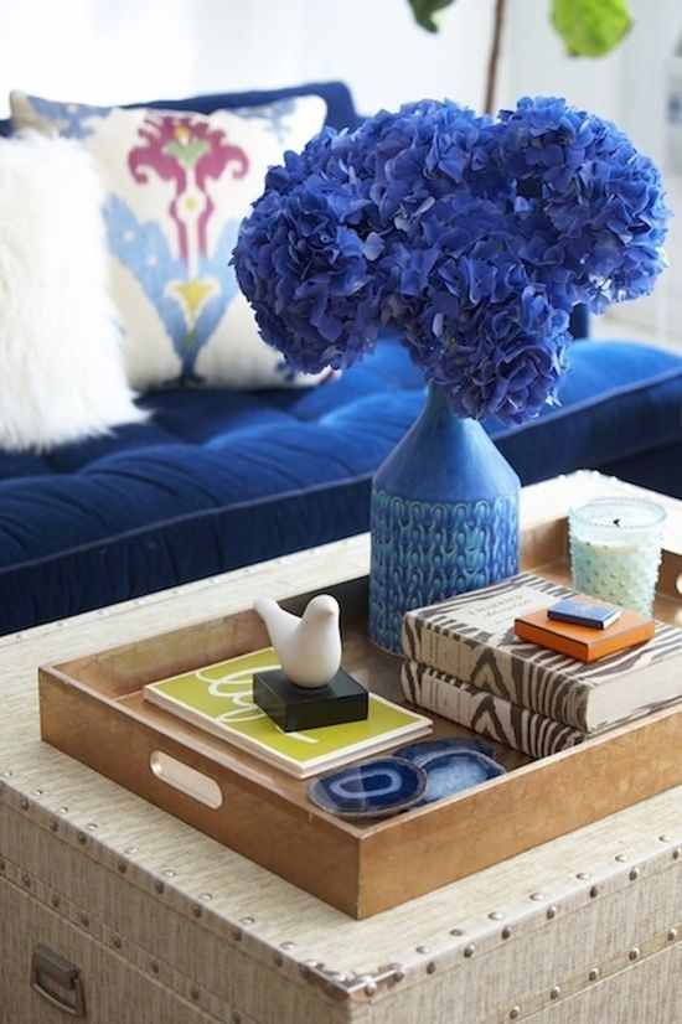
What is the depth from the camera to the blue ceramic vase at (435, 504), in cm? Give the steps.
Edge pixels: (435, 389), (391, 652)
Physical size across the line of sight ≈ 25.1 cm
Size in pixels = √((435 − 391)² + (652 − 389)²) = 267 px
Focal length ≈ 2880 px
Depth = focal length × physical size / size in pixels = 2880 × 25.1 / 267 = 270.7 cm
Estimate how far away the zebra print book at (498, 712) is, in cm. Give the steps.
Edge pixels: (400, 672), (574, 746)
Physical size across the line of sight ≈ 17.0 cm
Size in pixels = √((574 − 400)² + (746 − 672)²) = 189 px
Depth = focal length × physical size / size in pixels = 2880 × 17.0 / 189 = 259.0 cm
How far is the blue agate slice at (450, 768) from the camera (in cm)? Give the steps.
Edge pixels: (420, 803), (504, 768)
Physical size across the line of sight ≈ 7.9 cm
Size in pixels = √((504 − 420)² + (803 − 768)²) = 91 px
Depth = focal length × physical size / size in pixels = 2880 × 7.9 / 91 = 250.0 cm
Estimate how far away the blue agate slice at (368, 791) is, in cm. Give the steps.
Edge pixels: (314, 805), (424, 772)
Physical size across the line of sight ≈ 9.6 cm
Size in pixels = √((424 − 314)² + (805 − 772)²) = 115 px
Depth = focal length × physical size / size in pixels = 2880 × 9.6 / 115 = 240.4 cm
